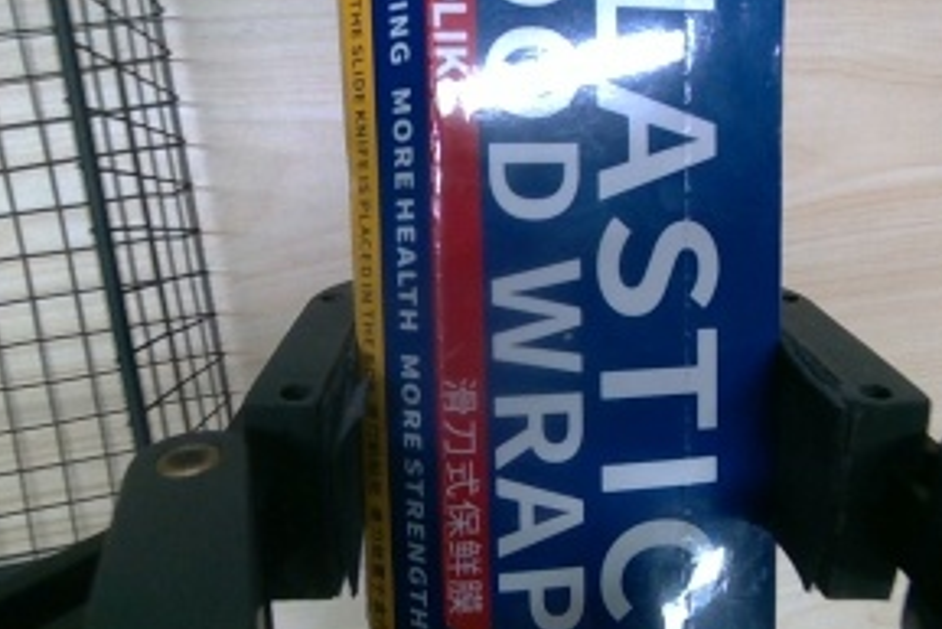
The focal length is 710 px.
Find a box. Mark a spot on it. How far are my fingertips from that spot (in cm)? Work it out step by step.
Where the fingertips would meet: pixel (543, 334), depth ≈ 11.4 cm
Box: pixel (562, 21), depth ≈ 7.4 cm
Forward = object depth − fingertip depth = 7.4 − 11.4 = -4.0 cm
Right of the fingertips ≈ -0.1 cm
Down from the fingertips ≈ -3.5 cm
Total distance = √(forward² + right² + down²) = √((-4.0)² + (-0.1)² + (-3.5)²) = 5.3 cm
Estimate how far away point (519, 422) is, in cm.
7.6
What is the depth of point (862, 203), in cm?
24.3
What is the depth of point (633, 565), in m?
0.079
